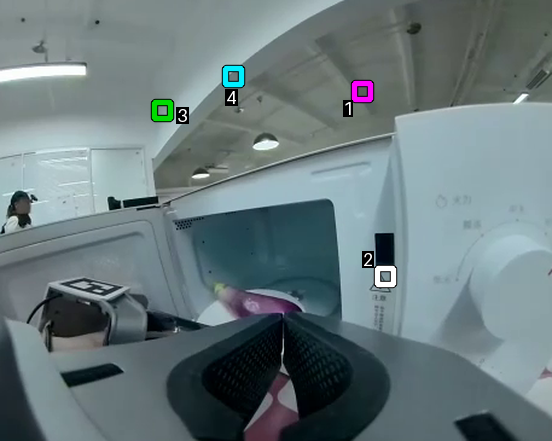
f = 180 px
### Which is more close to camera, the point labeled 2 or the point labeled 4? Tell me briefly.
It's the point labeled 2.

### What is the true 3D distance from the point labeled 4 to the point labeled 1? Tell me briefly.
I get 3.88 m.

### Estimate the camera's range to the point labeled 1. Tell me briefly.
Roughly 3.66 m.

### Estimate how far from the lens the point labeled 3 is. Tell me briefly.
Close to 2.54 m.

